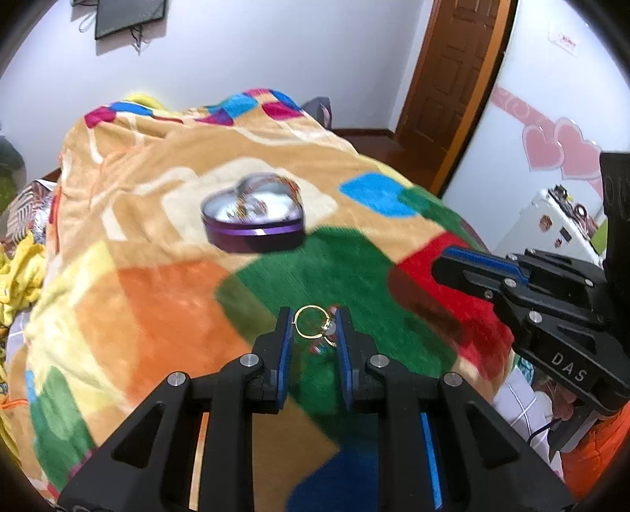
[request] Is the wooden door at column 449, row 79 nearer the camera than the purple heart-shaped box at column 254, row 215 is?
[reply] no
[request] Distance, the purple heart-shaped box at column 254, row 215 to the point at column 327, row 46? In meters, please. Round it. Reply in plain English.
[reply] The distance of the purple heart-shaped box at column 254, row 215 from the point at column 327, row 46 is about 1.67 m.
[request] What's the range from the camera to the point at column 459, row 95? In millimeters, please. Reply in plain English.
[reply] The point at column 459, row 95 lies at roughly 1285 mm from the camera.
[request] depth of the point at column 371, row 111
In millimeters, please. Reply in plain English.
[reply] The point at column 371, row 111 has a depth from the camera of 1811 mm.
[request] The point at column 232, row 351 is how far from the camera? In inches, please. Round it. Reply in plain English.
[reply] The point at column 232, row 351 lies at roughly 5 in from the camera.
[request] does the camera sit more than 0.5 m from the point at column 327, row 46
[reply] yes
